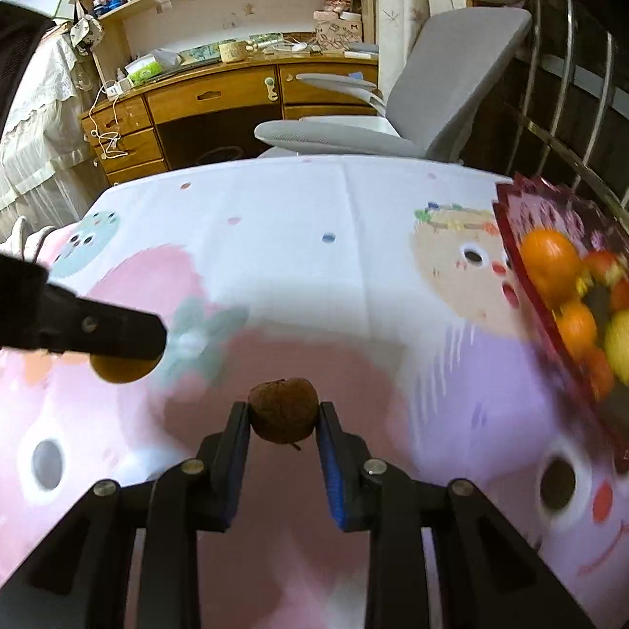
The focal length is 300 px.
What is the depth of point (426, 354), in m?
0.172
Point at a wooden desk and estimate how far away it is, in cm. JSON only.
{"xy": [209, 107], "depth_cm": 79.6}
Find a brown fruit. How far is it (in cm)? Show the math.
Location: (284, 410)
Edge pixels: (248, 400), (316, 418)
Apparent size = √((316 − 248)² + (418 − 400)²) = 70 px
Real size ≈ 2.8 cm
Distance from the camera = focal length × real size / apparent size = 300 × 2.8 / 70 = 12.0 cm
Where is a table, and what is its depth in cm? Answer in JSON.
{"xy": [330, 203], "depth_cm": 25.9}
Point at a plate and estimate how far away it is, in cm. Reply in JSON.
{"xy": [518, 228], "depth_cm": 15.4}
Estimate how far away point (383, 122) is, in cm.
61.9
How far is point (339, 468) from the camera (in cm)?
7.8
